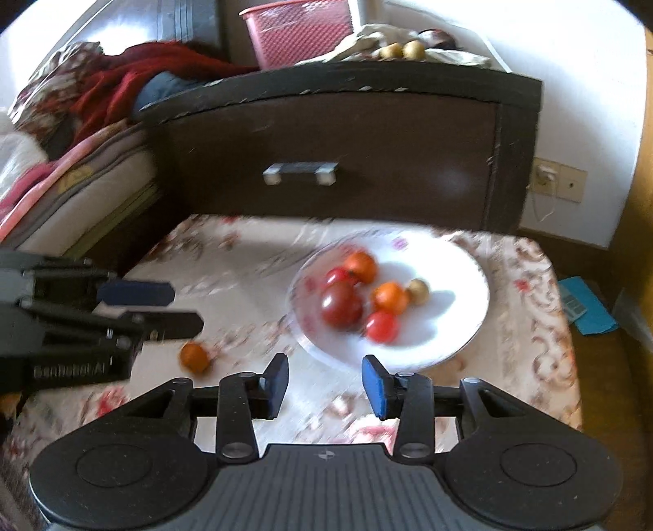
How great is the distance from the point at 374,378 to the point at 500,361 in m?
0.181

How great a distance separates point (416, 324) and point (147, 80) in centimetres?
58.2

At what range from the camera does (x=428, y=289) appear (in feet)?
0.941

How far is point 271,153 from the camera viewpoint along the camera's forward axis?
36.0 cm

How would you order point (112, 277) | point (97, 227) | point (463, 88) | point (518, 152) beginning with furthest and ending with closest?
point (97, 227) → point (518, 152) → point (463, 88) → point (112, 277)

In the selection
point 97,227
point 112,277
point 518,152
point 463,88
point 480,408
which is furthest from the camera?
point 97,227

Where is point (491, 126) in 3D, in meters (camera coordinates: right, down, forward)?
(0.172, -0.169, 0.250)

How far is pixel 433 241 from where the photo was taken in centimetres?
31.0

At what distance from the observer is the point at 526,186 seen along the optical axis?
27.3 cm

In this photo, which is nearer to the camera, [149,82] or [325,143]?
[325,143]

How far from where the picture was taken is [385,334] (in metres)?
0.245

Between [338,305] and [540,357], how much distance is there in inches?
7.62

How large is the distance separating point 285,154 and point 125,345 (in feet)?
1.031

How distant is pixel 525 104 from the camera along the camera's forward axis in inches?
8.48

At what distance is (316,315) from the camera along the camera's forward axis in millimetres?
282

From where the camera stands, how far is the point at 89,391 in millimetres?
249

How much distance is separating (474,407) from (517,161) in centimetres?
30.4

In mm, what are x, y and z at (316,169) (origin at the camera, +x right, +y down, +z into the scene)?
(-14, -140, 341)

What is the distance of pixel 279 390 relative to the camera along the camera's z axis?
10.5 centimetres

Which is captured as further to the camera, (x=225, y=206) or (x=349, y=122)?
(x=225, y=206)

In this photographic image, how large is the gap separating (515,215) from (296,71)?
0.302 meters

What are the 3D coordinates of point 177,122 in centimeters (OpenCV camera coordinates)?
(-22.5, -24.7, 36.2)

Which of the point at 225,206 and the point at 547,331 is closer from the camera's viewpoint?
the point at 547,331
